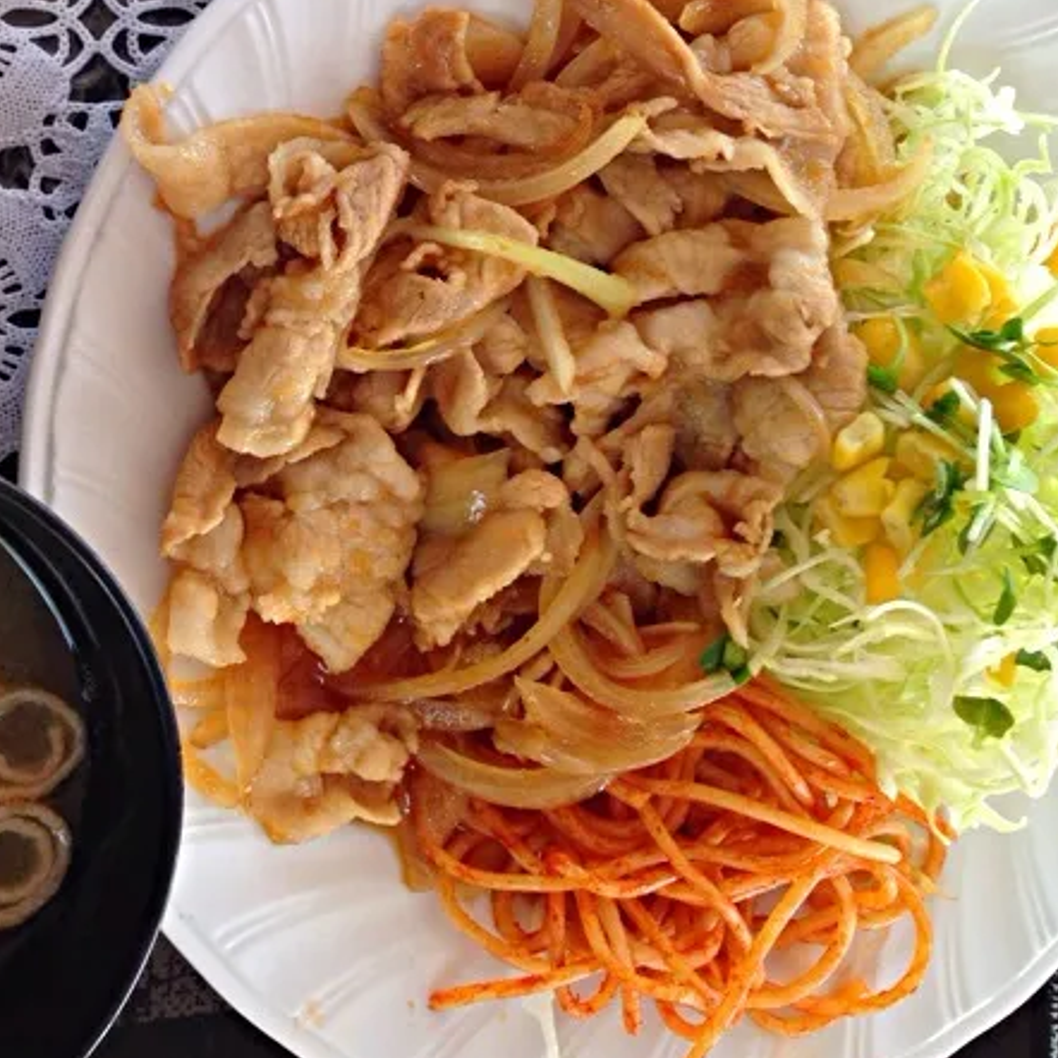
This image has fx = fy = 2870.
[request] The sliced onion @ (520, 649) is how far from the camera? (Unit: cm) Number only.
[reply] 48.2
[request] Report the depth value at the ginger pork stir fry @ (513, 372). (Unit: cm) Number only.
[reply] 48.4
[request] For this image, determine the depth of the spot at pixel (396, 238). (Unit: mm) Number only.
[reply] 481
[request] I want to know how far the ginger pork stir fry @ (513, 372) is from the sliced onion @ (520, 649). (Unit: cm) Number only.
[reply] 4.7
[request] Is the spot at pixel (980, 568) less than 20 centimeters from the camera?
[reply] Nope
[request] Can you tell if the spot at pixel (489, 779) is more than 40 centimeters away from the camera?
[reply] Yep
